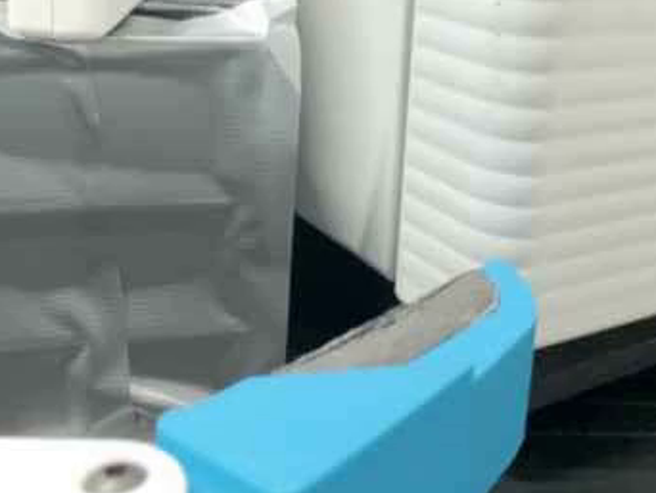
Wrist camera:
Give the depth of the point at <14, 242> relative to the camera. Answer in millimetres. Just the number.
=> 212
Give me the range from the camera to the point at <185, 376>. Answer in millimetres. Just the number.
=> 232
Quick one: the point at <89, 413> nearer the lens than the point at <570, 317>? Return a boolean.
=> false
